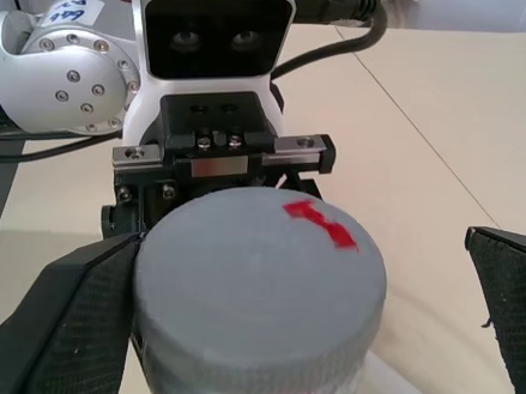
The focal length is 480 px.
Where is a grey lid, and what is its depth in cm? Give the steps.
Pixel: (254, 308)
Endpoints: (135, 291), (385, 291)
Size in pixels = 385 - 135 = 250 px
True size: about 4.5 cm
Depth = focal length * true size / size in pixels = 480 * 4.5 / 250 = 8.6 cm
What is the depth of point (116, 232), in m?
0.148
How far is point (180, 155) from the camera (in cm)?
14.8
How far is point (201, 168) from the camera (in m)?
0.152
